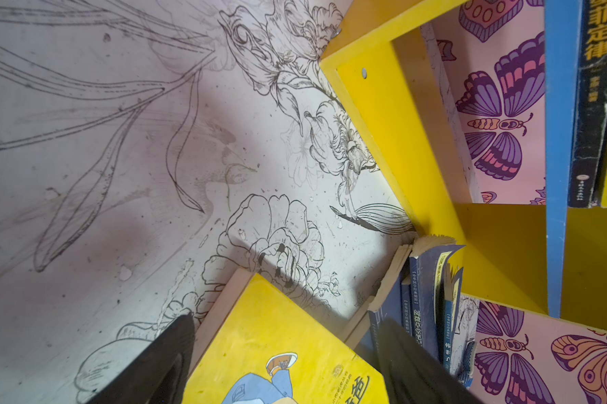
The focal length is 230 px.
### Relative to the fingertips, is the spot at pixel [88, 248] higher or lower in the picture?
higher

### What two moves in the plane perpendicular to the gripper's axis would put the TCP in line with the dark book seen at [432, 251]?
right by 17.7 centimetres, down by 8.5 centimetres

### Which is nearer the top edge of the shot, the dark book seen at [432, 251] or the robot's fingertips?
the dark book seen at [432, 251]

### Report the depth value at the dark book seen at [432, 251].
about 27.0 centimetres

